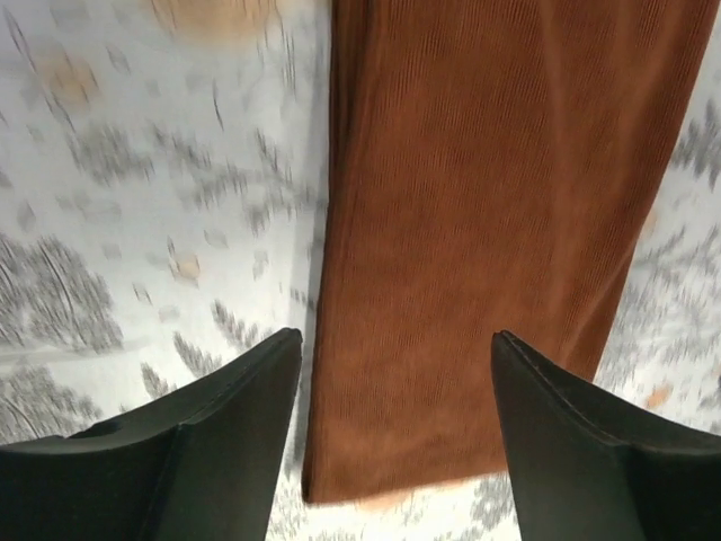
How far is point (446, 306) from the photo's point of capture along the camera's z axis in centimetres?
20.6

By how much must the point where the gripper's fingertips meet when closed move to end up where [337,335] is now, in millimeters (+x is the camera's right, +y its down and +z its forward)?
(-20, 6, 52)

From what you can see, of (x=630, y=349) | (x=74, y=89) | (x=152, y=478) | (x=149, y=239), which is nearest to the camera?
(x=152, y=478)

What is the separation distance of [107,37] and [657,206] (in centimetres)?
23.9

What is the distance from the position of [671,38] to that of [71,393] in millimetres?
277

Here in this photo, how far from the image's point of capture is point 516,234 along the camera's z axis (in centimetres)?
20.3

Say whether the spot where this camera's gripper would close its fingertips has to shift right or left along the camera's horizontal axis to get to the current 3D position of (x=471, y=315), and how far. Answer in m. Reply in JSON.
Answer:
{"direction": "right", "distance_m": 0.038}

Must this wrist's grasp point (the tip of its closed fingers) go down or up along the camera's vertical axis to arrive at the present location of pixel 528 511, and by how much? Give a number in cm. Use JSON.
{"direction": "down", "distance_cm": 3.0}

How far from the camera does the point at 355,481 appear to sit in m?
0.240

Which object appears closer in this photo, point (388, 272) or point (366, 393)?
point (388, 272)

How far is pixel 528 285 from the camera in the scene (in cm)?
21.3

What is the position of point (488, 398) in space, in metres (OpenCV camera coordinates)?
(0.064, 0.064, 0.236)

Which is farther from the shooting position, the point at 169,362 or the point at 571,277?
the point at 571,277

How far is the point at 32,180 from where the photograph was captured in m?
0.158

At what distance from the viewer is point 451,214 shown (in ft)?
0.632

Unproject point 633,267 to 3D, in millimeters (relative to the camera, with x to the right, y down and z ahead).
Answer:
(144, -2, 242)

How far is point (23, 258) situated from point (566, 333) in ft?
0.733

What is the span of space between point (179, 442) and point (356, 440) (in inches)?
6.58

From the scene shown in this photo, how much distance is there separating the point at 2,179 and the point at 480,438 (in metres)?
0.227

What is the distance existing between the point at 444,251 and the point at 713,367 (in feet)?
0.794

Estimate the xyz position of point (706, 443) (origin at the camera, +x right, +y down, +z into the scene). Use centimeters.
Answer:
(4.6, 2.3, 6.0)

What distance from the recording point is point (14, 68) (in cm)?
14.6

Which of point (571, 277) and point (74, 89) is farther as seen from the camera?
point (571, 277)

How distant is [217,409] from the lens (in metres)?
0.086

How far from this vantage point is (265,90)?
164 mm

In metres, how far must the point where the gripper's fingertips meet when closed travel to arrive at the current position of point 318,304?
0.060

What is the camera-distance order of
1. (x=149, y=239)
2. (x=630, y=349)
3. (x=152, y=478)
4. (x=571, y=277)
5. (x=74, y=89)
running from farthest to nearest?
(x=630, y=349) > (x=571, y=277) > (x=149, y=239) > (x=74, y=89) > (x=152, y=478)
